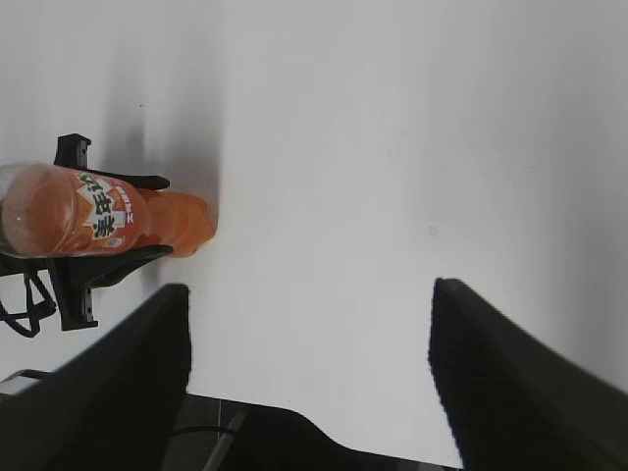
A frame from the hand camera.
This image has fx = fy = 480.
gripper has to go left to reach the bottle @ (62, 211)? yep
How much farther forward along the gripper's pointing direction is the bottle @ (62, 211) than the fingertips, in centimetres? Tell me briefly. 18 centimeters ahead.
